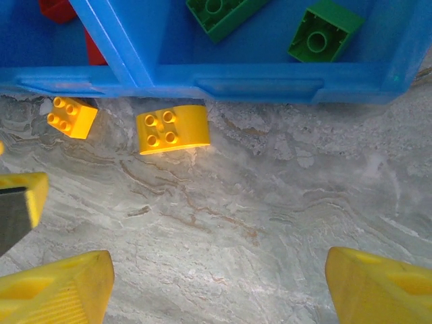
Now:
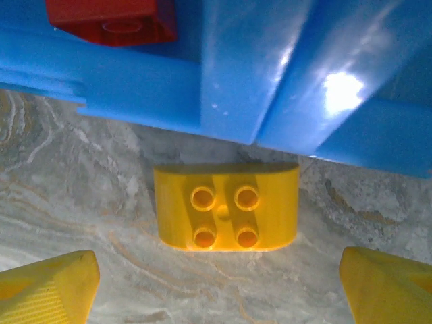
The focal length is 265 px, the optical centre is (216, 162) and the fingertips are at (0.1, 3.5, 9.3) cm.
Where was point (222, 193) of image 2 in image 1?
[159, 118]
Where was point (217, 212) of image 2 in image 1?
[159, 128]
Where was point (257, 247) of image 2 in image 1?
[178, 143]
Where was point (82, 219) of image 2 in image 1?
[108, 154]
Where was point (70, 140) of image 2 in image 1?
[104, 114]
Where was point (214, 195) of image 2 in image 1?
[155, 118]
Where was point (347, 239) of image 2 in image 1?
[239, 147]
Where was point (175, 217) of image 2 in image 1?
[141, 134]
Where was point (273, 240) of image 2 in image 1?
[186, 140]
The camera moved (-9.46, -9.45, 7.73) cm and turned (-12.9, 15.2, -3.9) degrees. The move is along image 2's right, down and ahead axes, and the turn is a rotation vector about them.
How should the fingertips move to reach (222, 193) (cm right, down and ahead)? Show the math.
Match in image 1: (159, 118)
Lens distortion: small
Corrected for the turn = (159, 118) rotated by (12.9, -15.2, 3.9) degrees = (77, 37)
Disparity in y = 37 - 193 = -156 px
Pixels from centre = 37 - 162 = -125 px
Depth = (focal length * move down - pixels from centre * move ahead) / disparity = (265 * (-9.45) - (-125) * 7.73) / (-156) = (-2504.25 - (-966.25)) / (-156) = -1538 / (-156) = 9.9 cm
Right of the camera = (x - centre x) * depth / focal length = (222 - 216) * 9.9 / 265 = 0.2 cm
Down from the camera = (y - centre y) * depth / focal length = (193 - 162) * 9.9 / 265 = 1.2 cm
From the fingertips = (right, down, depth) - fingertips = (0.2, 1.2, 9.9) - (0.1, 3.5, 9.3) = (0.1, -2.3, 0.6) cm
Between the fingers? no
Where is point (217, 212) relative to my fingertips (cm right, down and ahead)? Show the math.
Match in image 1: (159, 128)
Lens distortion: small
Corrected for the turn = (159, 128) rotated by (12.9, -15.2, 3.9) degrees = (78, 50)
Disparity in y = 50 - 212 = -162 px
Pixels from centre = 50 - 162 = -112 px
Depth = (focal length * move down - pixels from centre * move ahead) / disparity = (265 * (-9.45) - (-112) * 7.73) / (-162) = (-2504.25 - (-865.76)) / (-162) = -1638.49 / (-162) = 10.1 cm
Right of the camera = (x - centre x) * depth / focal length = (217 - 216) * 10.1 / 265 = 0.0 cm
Down from the camera = (y - centre y) * depth / focal length = (212 - 162) * 10.1 / 265 = 1.9 cm
From the fingertips = (right, down, depth) - fingertips = (0.0, 1.9, 10.1) - (0.1, 3.5, 9.3) = (-0.1, -1.6, 0.8) cm
Between the fingers? maybe
